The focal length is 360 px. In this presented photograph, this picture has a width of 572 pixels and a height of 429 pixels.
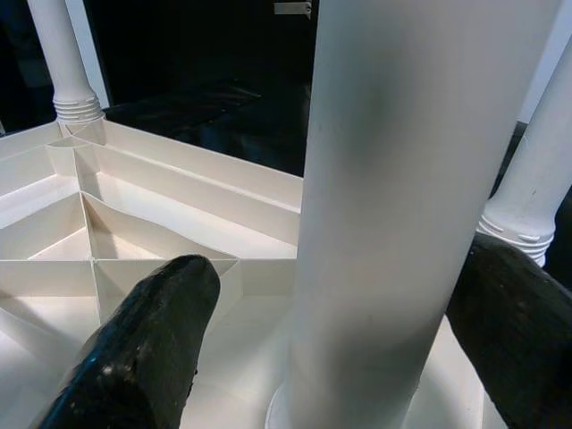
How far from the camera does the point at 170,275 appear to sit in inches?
3.19

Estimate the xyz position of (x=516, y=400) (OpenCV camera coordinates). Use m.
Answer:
(0.043, 0.035, 0.067)

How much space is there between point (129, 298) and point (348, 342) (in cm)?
4.7

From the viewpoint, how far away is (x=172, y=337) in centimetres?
7.1

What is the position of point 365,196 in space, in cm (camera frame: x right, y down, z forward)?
(1.4, -0.3, 6.2)

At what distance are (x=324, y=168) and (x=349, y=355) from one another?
0.04 meters

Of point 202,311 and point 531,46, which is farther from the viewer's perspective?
point 202,311

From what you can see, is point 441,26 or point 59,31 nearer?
point 441,26

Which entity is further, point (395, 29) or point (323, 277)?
point (323, 277)

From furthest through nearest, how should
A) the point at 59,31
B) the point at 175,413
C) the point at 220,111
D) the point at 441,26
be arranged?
the point at 220,111, the point at 59,31, the point at 175,413, the point at 441,26

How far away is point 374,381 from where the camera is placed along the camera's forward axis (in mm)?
83

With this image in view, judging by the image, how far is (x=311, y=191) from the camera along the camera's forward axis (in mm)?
73

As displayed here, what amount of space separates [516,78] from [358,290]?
0.147ft

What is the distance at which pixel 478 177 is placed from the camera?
6.2cm

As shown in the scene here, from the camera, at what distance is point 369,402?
0.09 meters

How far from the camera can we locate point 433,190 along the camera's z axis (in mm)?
60

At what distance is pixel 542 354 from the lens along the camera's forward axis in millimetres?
62

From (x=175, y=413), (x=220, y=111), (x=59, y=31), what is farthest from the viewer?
(x=220, y=111)

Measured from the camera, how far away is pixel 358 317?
0.07 meters

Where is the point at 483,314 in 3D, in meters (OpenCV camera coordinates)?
(0.041, 0.022, 0.076)

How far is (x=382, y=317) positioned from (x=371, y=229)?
2.1 cm
